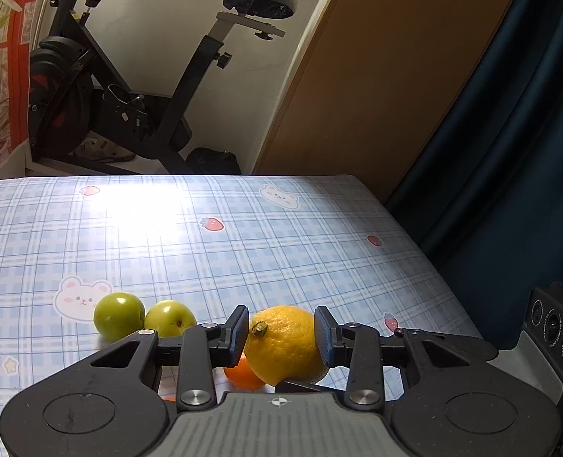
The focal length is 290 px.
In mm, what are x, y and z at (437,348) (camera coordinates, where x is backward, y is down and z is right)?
(-81, 40, 54)

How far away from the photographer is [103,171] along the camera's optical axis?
1012 mm

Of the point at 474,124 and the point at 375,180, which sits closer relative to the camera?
the point at 474,124

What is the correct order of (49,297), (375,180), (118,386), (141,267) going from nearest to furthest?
(118,386) < (49,297) < (141,267) < (375,180)

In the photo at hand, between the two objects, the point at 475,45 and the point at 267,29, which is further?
the point at 267,29

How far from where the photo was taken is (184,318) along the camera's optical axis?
217 mm

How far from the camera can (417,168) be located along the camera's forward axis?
1.891 feet

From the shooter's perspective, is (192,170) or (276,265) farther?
(192,170)

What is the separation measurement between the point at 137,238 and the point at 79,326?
12.5cm

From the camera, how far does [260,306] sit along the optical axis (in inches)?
11.79

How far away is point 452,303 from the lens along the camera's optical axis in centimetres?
42.9

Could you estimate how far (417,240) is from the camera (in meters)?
0.62

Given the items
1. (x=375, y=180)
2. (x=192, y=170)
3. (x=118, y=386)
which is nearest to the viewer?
(x=118, y=386)

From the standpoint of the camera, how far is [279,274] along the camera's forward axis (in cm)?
34.1

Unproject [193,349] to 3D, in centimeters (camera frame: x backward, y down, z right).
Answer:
(-8.1, 3.8, -2.8)

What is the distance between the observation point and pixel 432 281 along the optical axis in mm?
447

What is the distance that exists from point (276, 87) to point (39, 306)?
1067 millimetres

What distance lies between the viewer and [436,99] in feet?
1.56

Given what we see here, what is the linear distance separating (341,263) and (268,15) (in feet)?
2.27

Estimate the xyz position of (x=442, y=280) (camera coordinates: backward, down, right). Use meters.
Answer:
(-0.467, 0.094, 0.301)

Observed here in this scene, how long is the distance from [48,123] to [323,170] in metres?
1.02

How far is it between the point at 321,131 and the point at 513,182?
0.39 metres

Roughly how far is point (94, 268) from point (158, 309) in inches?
4.13
